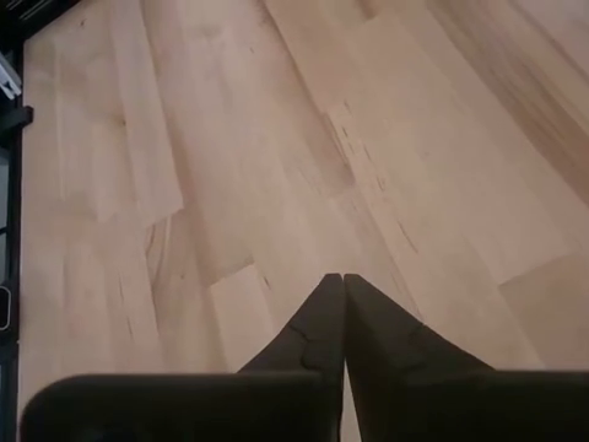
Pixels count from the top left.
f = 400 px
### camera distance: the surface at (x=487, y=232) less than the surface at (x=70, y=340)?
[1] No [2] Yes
2

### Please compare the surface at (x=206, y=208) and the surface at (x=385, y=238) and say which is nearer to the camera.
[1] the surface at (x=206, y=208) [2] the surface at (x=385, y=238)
2

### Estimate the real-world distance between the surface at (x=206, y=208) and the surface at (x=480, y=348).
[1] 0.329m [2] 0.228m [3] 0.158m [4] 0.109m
2

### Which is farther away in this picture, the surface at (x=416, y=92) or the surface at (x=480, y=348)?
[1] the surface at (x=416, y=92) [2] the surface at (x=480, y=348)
1

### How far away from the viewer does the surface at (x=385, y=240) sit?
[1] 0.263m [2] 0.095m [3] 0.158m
1

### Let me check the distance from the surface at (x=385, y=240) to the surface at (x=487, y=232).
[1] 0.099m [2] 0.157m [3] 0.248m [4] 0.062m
4

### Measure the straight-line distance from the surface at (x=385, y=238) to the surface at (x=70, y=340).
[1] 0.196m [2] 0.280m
2

